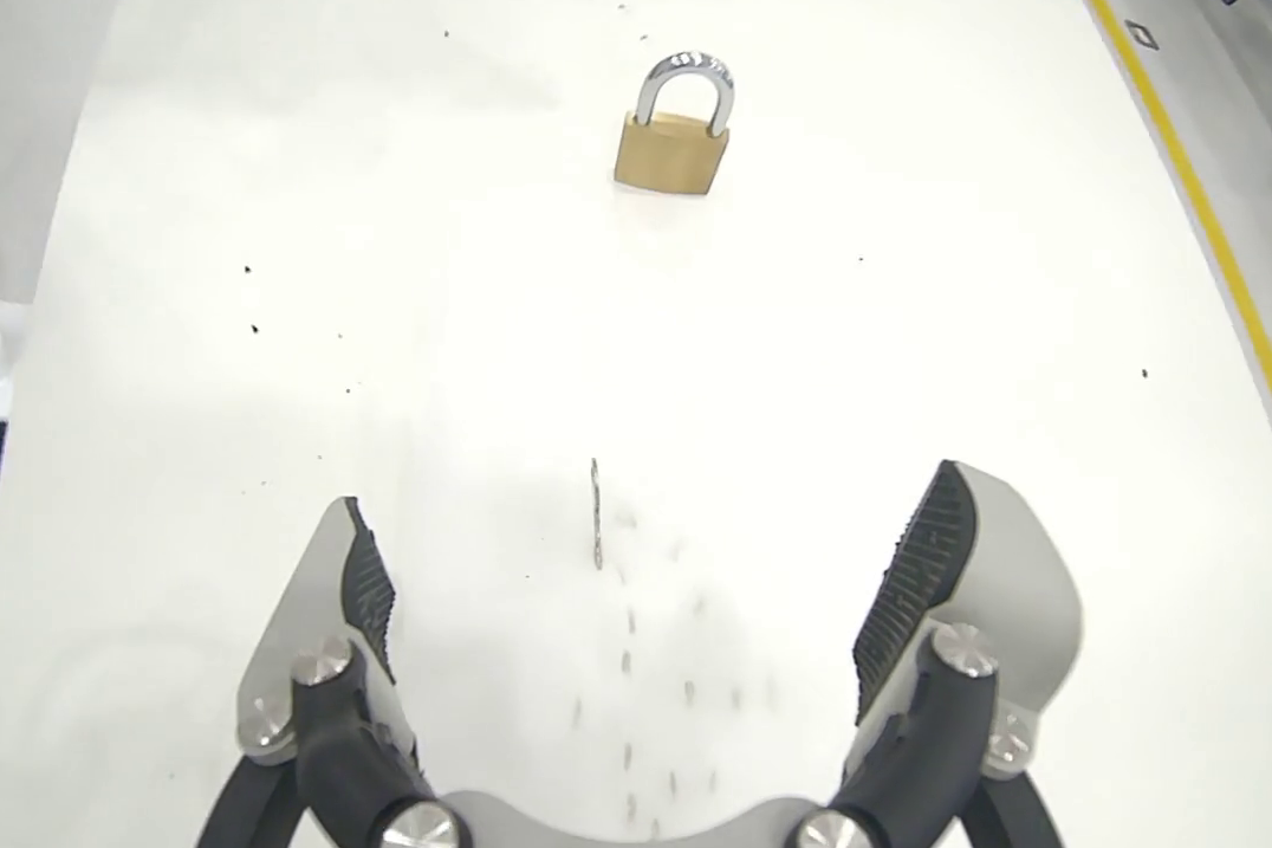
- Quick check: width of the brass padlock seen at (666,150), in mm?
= 42
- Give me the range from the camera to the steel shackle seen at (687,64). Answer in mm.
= 212
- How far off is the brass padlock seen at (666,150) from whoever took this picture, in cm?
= 24.3
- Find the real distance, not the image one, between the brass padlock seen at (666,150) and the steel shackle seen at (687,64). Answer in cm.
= 3.6
